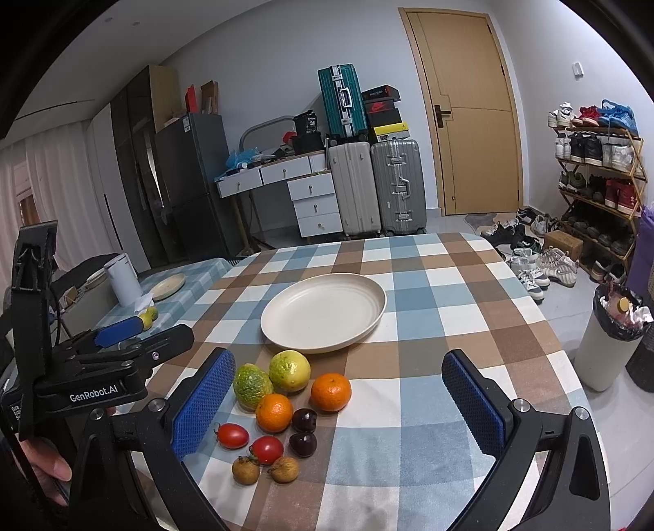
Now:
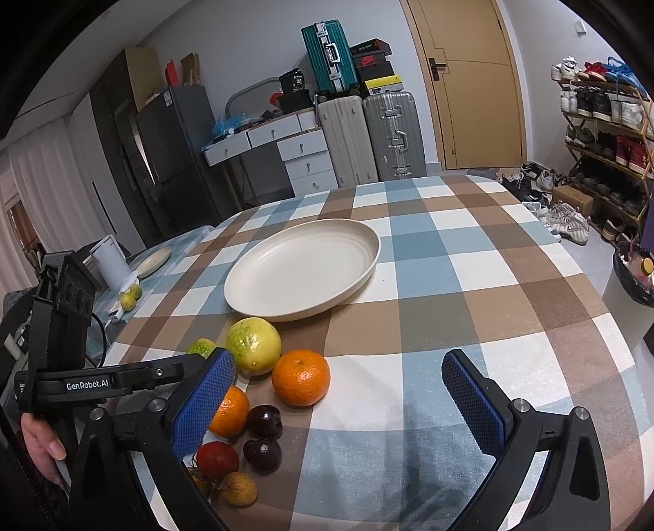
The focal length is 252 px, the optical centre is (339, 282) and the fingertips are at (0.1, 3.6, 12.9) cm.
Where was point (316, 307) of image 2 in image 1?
[338, 344]
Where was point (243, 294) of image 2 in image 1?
[278, 330]
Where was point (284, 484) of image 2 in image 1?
[318, 464]
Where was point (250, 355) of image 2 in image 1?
[290, 376]
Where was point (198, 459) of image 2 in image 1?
[254, 448]
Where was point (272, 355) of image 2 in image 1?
[305, 377]
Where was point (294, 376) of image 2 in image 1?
[329, 389]
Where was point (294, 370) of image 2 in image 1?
[329, 385]
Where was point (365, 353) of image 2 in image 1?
[374, 378]
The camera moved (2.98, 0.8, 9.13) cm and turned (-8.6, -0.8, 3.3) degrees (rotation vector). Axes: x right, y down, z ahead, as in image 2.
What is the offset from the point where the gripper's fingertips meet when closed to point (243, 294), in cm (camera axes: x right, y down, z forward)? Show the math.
Match in image 1: (278, 330)
Lens distortion: small
Without the rotation = (278, 330) rotated by (8.6, 0.8, -3.3) degrees = (284, 295)
Shift in x = 284 - 243 = 41 px
Pixels from centre = 284 - 339 = -55 px
Depth = (focal length * move right - pixels from centre * move ahead) / shift = (252 * 2.98 - (-55) * 9.13) / 41 = (750.96 - (-502.15)) / 41 = 1253.11 / 41 = 30.6 cm
Right of the camera ≈ -12.2 cm
Down from the camera ≈ 1.5 cm
From the fingertips = (right, down, depth) - fingertips = (-12.2, 1.5, 30.6) - (0.1, 3.6, 12.9) = (-12.3, -2.1, 17.7) cm
Between the fingers? no
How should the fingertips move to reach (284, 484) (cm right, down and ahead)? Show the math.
Match in image 1: (318, 464)
Lens distortion: too large to triangulate
Estimated depth ≈ 12.8 cm
Right of the camera ≈ -3.8 cm
Down from the camera ≈ 13.9 cm
From the fingertips = (right, down, depth) - fingertips = (-3.8, 13.9, 12.8) - (0.1, 3.6, 12.9) = (-3.9, 10.3, -0.1) cm
Between the fingers? no
